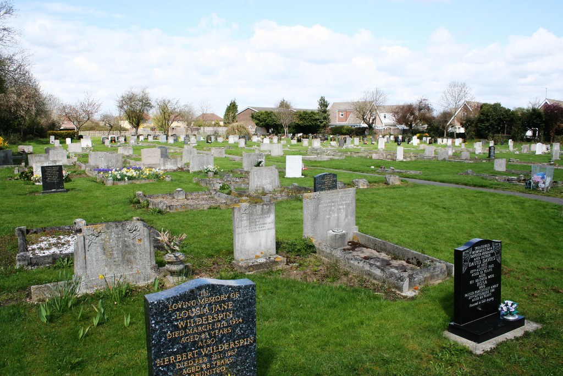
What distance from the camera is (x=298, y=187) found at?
59.0 ft

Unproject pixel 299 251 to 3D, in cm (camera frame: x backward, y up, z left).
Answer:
(-959, -146, -42)

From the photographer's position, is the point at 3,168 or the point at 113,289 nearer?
the point at 113,289

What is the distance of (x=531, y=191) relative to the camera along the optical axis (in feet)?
58.3

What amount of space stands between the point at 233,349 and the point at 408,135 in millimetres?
69764

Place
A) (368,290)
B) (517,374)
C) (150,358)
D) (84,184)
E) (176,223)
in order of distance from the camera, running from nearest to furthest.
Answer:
(150,358)
(517,374)
(368,290)
(176,223)
(84,184)

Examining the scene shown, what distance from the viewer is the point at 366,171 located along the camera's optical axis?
2505 cm

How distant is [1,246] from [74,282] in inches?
173

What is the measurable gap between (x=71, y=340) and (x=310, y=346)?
3159 mm

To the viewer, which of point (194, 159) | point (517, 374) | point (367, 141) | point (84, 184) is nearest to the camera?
point (517, 374)

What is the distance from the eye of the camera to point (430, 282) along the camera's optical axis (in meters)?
8.05

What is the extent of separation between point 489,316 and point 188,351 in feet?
14.9

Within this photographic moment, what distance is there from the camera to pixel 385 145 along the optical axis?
52125mm

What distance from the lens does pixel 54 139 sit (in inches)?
1937

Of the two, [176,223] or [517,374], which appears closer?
[517,374]

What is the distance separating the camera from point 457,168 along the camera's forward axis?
87.2 ft

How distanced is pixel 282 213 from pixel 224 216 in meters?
1.91

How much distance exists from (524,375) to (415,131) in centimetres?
7415

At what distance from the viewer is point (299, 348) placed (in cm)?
545

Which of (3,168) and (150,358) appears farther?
(3,168)

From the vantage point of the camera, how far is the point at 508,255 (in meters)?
9.99

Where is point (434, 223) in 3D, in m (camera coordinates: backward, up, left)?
(-12.95, -1.08, -4.70)

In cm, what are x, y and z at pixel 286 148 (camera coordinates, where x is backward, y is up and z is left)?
(-4247, 395, -47)
